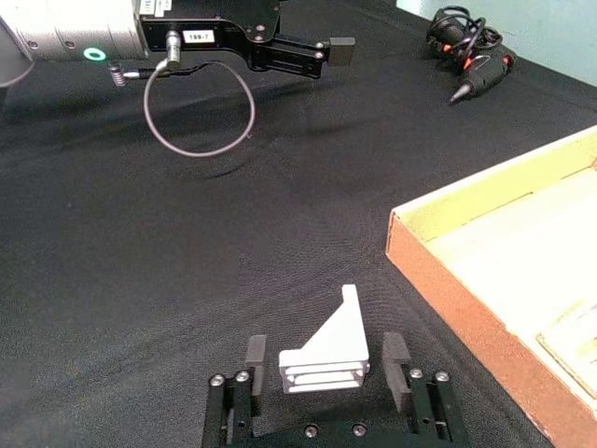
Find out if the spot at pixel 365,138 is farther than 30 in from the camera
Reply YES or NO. NO
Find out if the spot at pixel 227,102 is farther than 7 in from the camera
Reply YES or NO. YES
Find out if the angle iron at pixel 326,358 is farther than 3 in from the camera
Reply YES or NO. YES
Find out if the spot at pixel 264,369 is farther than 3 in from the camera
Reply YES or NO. YES
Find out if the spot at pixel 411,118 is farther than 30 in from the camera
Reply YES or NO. NO
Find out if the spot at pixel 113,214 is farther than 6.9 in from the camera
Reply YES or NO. YES
